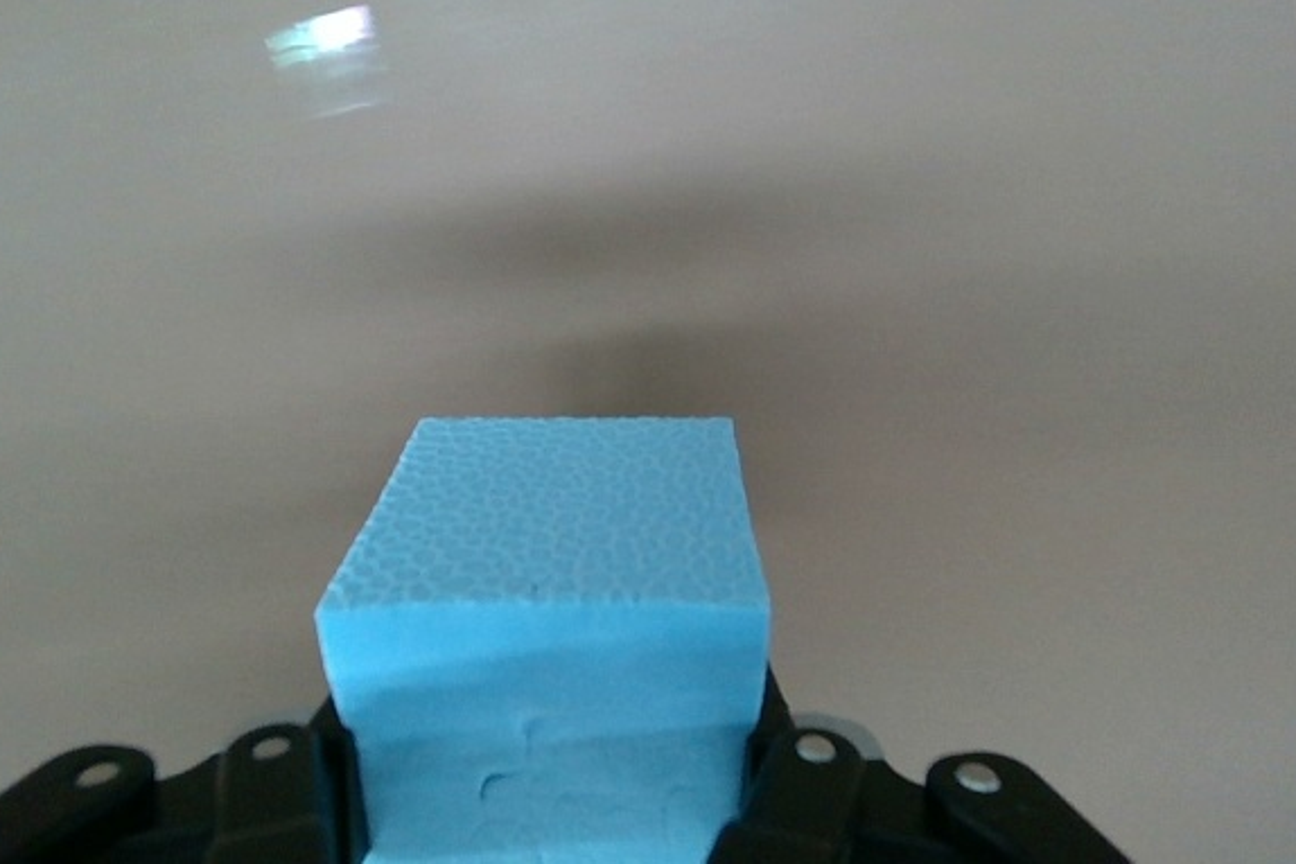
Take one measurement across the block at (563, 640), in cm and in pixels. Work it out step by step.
Physical size ≈ 5.9 cm
Endpoints: (319, 640), (766, 640)
Size in pixels = 766 - 319 = 447 px
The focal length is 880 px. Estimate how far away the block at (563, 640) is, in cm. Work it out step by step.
Depth = focal length * physical size / size in pixels = 880 * 5.9 / 447 = 11.6 cm
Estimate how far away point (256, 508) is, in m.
0.298
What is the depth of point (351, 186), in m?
0.271
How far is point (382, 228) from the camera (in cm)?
27.5
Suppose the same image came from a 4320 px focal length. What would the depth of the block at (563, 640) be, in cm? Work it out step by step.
Depth = focal length * physical size / size in pixels = 4320 * 5.9 / 447 = 57.0 cm
